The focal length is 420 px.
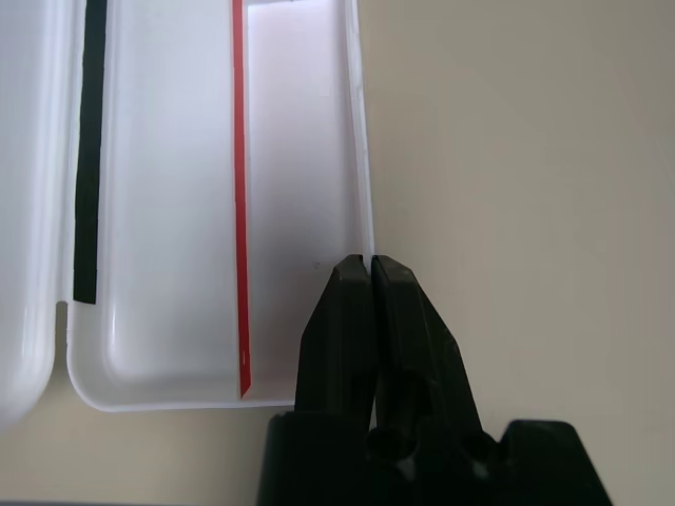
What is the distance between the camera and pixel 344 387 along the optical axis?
0.07 metres

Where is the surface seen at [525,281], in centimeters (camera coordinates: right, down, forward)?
(5.7, 0.8, 12.4)

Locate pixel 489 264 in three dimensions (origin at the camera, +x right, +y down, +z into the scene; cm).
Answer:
(4.6, 0.3, 12.5)

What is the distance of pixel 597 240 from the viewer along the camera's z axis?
0.408ft

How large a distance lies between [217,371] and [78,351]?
1.57 inches

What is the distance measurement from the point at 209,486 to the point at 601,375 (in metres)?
0.12

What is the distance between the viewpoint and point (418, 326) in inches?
3.34

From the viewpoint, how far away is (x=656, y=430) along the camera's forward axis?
0.12 metres

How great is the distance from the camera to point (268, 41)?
13.5 cm

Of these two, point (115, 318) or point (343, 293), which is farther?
point (115, 318)

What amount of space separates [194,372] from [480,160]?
0.352 ft

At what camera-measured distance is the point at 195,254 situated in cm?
12.5

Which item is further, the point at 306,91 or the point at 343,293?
the point at 306,91

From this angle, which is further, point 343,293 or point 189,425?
point 189,425

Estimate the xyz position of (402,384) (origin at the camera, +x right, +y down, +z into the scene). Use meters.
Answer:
(0.012, 0.024, 0.077)

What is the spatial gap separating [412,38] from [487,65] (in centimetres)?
2.6

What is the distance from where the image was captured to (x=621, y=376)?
0.12m

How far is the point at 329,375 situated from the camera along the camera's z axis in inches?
2.94

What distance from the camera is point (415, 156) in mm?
131

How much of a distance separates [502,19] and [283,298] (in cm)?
11.6

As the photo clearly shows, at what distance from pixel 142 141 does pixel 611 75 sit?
0.15 meters
